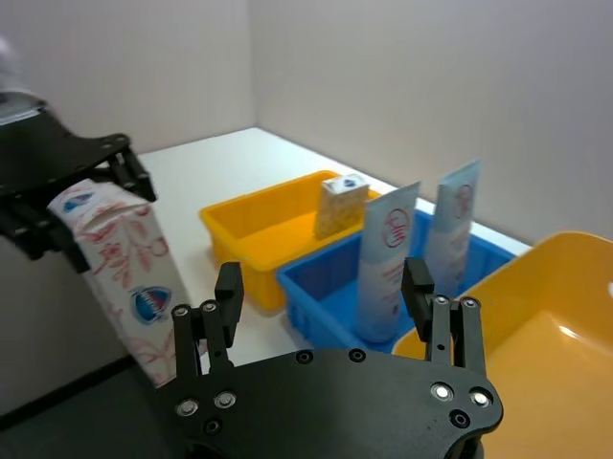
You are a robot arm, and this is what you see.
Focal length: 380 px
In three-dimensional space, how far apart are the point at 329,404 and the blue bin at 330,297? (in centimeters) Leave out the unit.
34.7
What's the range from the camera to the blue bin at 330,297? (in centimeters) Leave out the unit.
45.5
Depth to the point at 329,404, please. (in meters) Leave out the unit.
0.110
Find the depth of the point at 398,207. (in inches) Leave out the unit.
13.3
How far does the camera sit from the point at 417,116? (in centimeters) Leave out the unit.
62.1
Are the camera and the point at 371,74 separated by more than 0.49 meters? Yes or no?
yes
